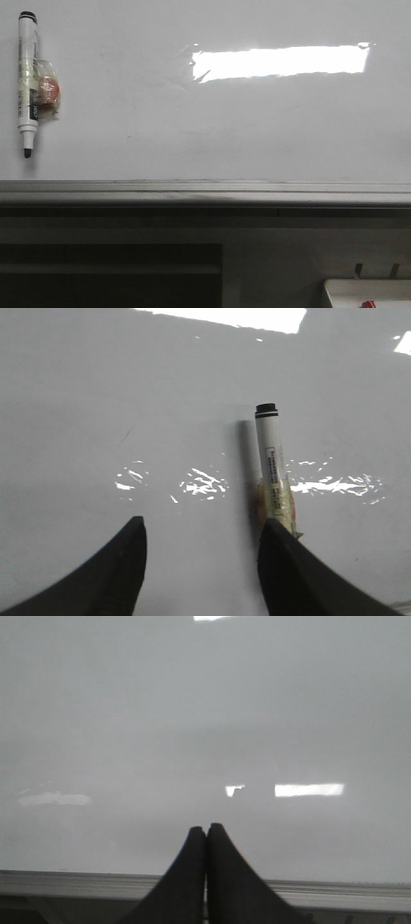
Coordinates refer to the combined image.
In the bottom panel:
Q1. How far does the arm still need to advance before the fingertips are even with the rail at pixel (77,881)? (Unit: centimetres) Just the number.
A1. 11.5

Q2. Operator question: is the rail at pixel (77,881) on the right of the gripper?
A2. No.

